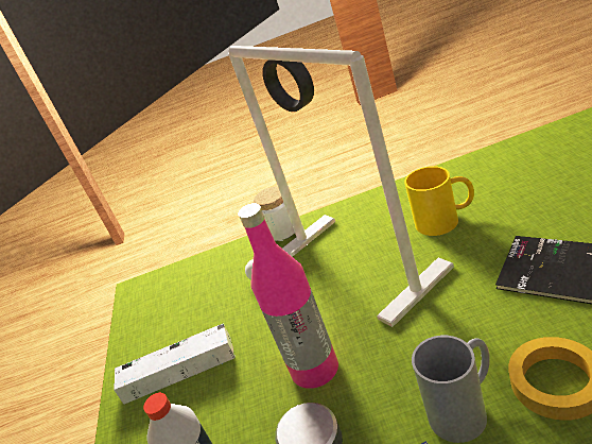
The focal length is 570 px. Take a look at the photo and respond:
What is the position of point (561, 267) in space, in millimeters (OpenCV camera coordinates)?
(403, 67, 895)

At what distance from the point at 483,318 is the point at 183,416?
45.8 cm

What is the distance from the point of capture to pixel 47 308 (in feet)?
8.527

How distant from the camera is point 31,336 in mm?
2458

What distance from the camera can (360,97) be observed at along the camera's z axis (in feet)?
2.462

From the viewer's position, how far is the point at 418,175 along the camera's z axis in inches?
42.01

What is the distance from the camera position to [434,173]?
106.1 centimetres

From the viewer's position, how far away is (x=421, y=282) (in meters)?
0.952

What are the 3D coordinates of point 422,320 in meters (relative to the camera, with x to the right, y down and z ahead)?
(0.195, 0.151, 0.901)

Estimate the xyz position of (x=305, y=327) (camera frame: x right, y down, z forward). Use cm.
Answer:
(1.2, 14.5, 79.4)

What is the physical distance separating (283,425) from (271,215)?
466 millimetres

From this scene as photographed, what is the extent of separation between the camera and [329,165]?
290.0 cm

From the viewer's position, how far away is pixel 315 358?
2.710ft

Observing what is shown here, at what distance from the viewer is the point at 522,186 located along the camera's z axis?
109.7 cm

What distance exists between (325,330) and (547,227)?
0.436 meters

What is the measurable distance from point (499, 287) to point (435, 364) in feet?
0.738

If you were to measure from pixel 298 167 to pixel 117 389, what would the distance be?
7.074 feet
